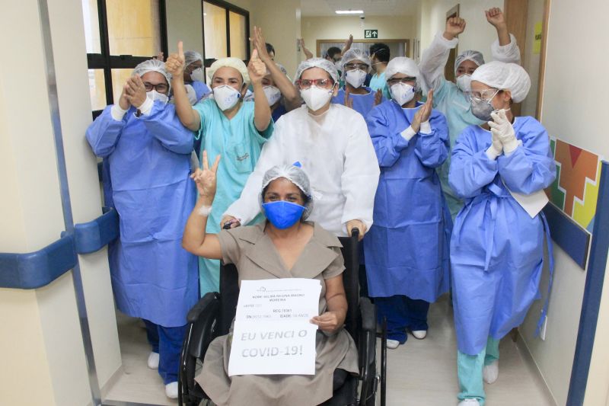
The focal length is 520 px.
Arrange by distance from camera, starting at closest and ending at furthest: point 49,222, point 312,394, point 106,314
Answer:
point 312,394, point 49,222, point 106,314

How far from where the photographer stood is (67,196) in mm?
2008

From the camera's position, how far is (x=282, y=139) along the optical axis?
2369mm

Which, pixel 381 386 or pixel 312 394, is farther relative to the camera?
pixel 381 386

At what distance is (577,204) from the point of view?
2012mm

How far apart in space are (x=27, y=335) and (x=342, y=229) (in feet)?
4.38

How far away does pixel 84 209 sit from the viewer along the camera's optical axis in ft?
6.99

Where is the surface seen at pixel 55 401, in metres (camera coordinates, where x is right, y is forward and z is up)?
(-0.95, 1.96, -0.76)

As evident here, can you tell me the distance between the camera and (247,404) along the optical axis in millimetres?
1601

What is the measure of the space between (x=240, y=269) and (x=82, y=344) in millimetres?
820

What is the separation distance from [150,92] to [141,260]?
0.74 m

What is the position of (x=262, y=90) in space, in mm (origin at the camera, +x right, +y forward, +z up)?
(-179, 2184, 477)

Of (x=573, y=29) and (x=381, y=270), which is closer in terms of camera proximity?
(x=573, y=29)

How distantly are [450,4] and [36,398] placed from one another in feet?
17.8

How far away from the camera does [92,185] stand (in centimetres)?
220

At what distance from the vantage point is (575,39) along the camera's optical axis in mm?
2078

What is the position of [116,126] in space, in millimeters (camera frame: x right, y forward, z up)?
(-758, 2072, 306)

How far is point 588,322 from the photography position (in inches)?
72.9

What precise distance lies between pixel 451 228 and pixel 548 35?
1.06m

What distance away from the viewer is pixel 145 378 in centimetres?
251

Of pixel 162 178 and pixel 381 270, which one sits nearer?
pixel 162 178

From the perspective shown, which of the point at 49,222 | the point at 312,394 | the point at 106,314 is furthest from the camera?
the point at 106,314

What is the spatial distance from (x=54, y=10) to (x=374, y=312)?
1.58 m
